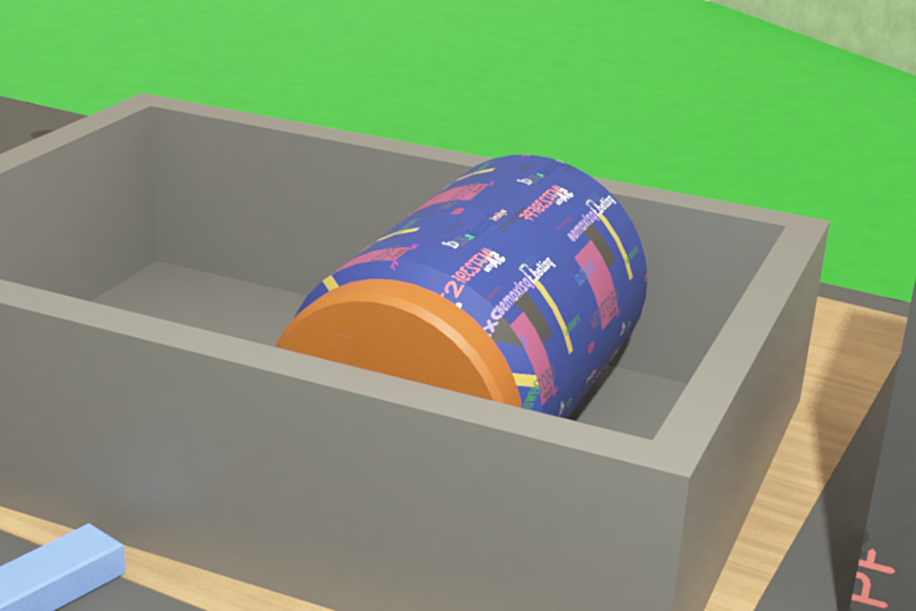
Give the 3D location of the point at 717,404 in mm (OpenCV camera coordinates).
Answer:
(72, 27, 403)

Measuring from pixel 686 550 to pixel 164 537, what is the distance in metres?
0.164

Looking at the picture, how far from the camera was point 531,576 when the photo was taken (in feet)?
1.307

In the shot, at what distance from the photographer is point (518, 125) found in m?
3.699

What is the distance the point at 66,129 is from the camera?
58.7 centimetres

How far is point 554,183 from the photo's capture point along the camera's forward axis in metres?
0.513

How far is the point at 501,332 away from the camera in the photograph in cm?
43.4

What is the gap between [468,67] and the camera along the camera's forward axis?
4165 mm

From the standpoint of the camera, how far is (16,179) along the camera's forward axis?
54.8 centimetres

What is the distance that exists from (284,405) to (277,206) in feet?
0.712

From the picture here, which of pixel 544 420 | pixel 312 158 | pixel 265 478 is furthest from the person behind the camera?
pixel 312 158

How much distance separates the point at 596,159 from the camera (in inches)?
137.30

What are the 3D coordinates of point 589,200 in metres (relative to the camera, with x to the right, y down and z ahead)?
(0.046, -0.037, 0.515)

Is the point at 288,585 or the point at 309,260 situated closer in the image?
the point at 288,585

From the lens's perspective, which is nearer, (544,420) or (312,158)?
(544,420)

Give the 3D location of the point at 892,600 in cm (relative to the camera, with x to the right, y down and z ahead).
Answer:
(12.5, 8.5, 41.7)

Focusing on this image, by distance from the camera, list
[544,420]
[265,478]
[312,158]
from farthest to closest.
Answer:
[312,158] > [265,478] > [544,420]

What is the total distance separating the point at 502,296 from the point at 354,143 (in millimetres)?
170

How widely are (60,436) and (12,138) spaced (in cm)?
39.3

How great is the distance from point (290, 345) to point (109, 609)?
94 millimetres

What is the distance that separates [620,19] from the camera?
15.639 feet

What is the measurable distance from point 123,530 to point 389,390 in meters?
0.112

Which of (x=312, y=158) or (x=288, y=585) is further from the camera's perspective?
(x=312, y=158)
